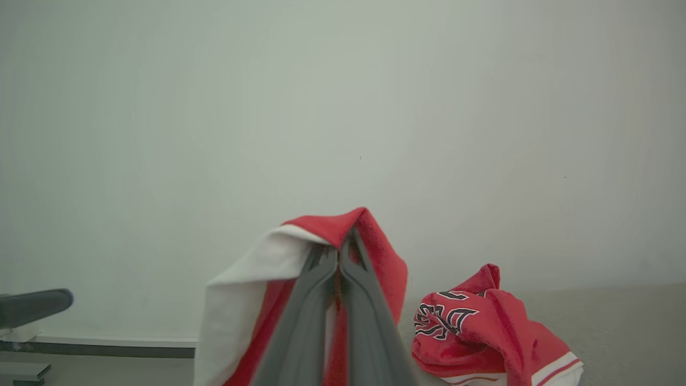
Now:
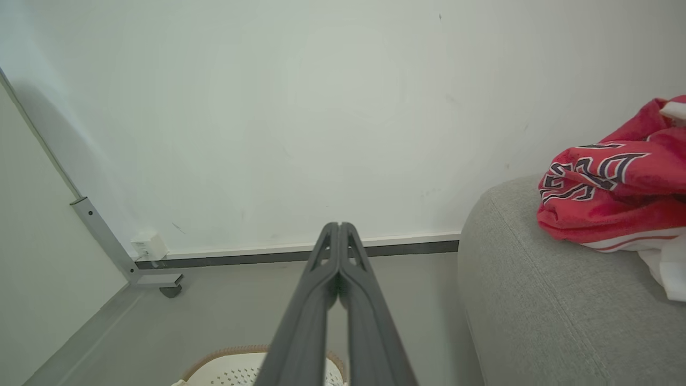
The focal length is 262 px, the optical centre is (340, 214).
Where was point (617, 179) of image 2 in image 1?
[458, 329]
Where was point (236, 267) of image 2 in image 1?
[121, 360]
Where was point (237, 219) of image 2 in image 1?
[137, 304]
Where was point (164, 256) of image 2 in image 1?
[32, 337]
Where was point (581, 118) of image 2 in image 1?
[463, 248]
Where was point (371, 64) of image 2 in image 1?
[302, 182]
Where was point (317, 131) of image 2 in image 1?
[245, 228]
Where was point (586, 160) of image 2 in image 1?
[440, 307]
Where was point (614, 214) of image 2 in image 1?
[459, 356]
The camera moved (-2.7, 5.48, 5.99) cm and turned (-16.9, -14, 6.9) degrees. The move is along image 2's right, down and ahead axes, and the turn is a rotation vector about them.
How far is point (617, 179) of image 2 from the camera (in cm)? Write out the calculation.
In image 1: (458, 329)
Lens distortion: too large to triangulate
Depth by eye ≈ 21.0 cm
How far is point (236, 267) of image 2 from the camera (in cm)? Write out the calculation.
In image 1: (121, 360)
Lens distortion: too large to triangulate
Depth by eye ≈ 95.3 cm
